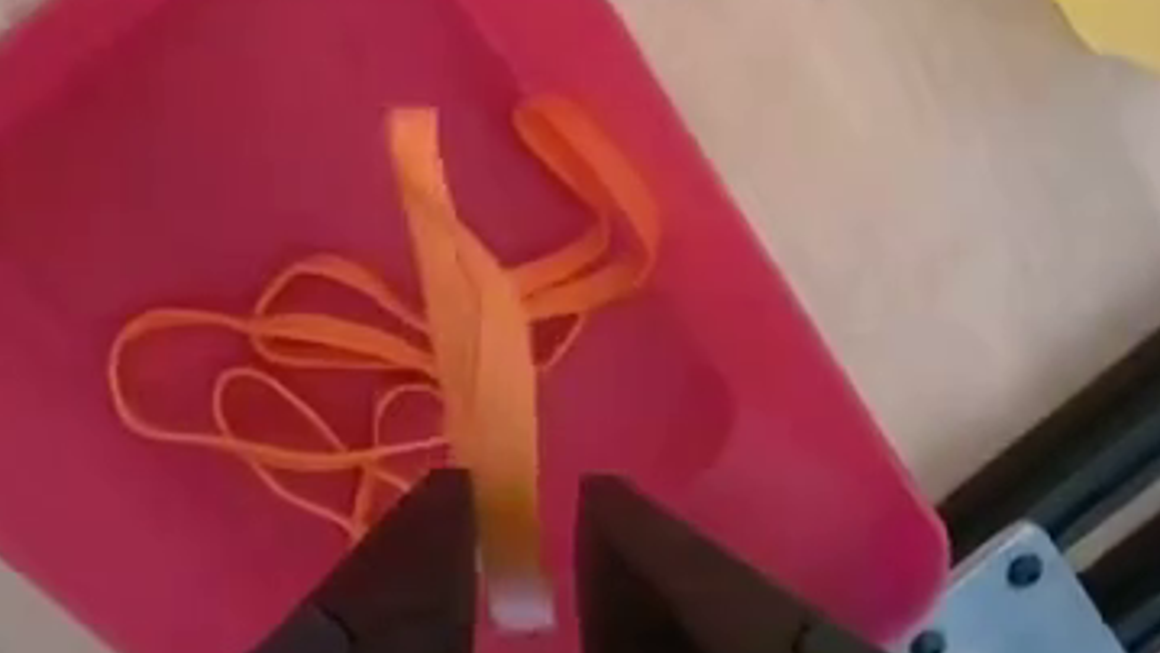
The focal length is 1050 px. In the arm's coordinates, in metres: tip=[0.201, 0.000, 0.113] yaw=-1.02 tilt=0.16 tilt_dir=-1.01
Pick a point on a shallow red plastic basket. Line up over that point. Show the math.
Shallow red plastic basket: pixel (147, 153)
Spot straight below the gripper: (391, 219)
Error right in the picture: about -0.049 m
Error up in the picture: about 0.016 m
Picture right, in the arm's axes = (cos(yaw), sin(yaw)) = (cos(-1.02), sin(-1.02)) = (0.523, -0.852)
Picture up, in the arm's axes = (-sin(yaw), cos(yaw)) = (0.852, 0.523)
Move = error right * picture right + error up * picture up = -0.049 * (0.523, -0.852) + 0.016 * (0.852, 0.523) = (-0.012, 0.050) m
Goal = tip + move = (0.201, 0.000) + (-0.012, 0.050) = (0.189, 0.050) m
Distance to move = sqrt((-0.012)^2 + 0.050^2) = 0.051 m
Lined up before the move (within 0.02 m)? 0.051 >= 0.02, so no
